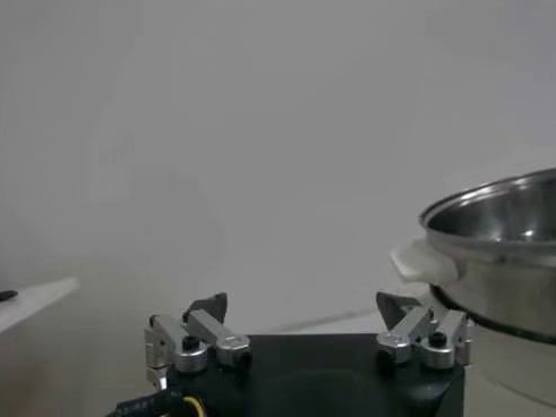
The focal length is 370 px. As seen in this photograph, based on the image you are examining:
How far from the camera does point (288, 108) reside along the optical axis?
0.653 metres

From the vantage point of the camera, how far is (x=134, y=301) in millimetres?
722

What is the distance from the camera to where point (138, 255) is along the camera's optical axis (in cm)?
70.6

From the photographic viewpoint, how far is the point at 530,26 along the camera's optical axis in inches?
24.05

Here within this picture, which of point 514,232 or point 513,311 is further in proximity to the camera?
point 514,232

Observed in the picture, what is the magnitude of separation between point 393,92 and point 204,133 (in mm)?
338

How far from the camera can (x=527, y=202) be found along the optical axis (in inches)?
17.24

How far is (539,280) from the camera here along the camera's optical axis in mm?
238

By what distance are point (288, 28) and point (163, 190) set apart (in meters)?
0.359

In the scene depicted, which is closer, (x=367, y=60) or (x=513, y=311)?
(x=513, y=311)

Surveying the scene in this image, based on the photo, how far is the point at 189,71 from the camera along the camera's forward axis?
65.1 centimetres

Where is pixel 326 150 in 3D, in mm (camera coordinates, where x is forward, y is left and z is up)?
(661, -86, 103)

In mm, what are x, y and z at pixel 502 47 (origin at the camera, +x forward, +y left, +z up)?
(619, -378, 272)

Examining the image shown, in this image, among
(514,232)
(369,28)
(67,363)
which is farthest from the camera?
(67,363)

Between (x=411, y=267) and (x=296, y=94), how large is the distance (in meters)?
0.419

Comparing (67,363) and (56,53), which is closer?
(56,53)

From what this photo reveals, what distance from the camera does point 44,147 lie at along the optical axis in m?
0.681

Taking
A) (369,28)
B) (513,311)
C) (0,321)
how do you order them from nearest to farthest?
(513,311) < (0,321) < (369,28)

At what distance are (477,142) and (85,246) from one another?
74.1 centimetres

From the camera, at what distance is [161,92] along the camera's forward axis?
65.8 cm

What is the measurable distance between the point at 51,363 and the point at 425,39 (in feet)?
3.070

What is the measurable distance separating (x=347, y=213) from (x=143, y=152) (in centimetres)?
38.5

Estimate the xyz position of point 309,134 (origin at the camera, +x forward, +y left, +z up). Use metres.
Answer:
(0.658, -0.056, 0.131)
